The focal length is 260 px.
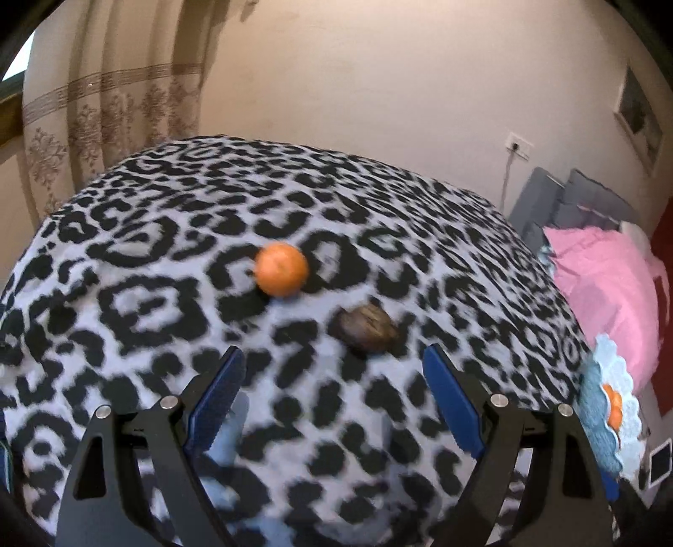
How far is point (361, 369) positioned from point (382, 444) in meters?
0.056

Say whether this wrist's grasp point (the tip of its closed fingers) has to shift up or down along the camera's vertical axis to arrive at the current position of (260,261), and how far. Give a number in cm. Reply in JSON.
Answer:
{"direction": "up", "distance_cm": 4.6}

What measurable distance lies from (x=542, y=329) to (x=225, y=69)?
1.316m

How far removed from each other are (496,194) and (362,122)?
31.48 inches

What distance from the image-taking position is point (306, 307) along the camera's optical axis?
7.76 inches

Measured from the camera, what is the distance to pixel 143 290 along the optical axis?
16.1 centimetres

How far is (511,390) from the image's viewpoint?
18.1cm

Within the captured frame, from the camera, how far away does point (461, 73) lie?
76.2cm

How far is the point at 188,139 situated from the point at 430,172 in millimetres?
1063

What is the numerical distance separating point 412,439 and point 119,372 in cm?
19.8

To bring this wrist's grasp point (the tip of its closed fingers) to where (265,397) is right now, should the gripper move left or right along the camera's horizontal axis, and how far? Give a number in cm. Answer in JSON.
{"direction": "left", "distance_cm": 4.1}

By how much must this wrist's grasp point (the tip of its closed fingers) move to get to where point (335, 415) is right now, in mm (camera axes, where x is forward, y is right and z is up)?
(14, 1, -51)

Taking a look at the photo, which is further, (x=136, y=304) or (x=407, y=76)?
(x=407, y=76)

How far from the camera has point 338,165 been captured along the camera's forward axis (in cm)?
39.4

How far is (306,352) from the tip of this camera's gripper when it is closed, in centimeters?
4.8

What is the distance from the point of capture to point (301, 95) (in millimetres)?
881

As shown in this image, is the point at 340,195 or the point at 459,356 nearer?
the point at 459,356

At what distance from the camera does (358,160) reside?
43.0 centimetres

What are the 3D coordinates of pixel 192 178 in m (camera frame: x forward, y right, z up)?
(0.284, -0.184, 0.130)

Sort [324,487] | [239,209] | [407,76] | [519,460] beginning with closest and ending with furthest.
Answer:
[324,487] < [519,460] < [239,209] < [407,76]

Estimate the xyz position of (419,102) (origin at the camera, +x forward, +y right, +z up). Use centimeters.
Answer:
(88.5, 36.9, 75.2)

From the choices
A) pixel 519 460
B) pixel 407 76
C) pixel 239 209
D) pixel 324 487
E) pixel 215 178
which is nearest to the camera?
pixel 324 487

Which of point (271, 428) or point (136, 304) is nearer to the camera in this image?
point (271, 428)

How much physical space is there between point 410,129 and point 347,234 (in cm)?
99.0

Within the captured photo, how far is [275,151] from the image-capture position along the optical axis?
0.380 metres

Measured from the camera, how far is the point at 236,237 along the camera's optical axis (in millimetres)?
223

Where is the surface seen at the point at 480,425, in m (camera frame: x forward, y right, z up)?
(0.061, 0.045, -0.045)
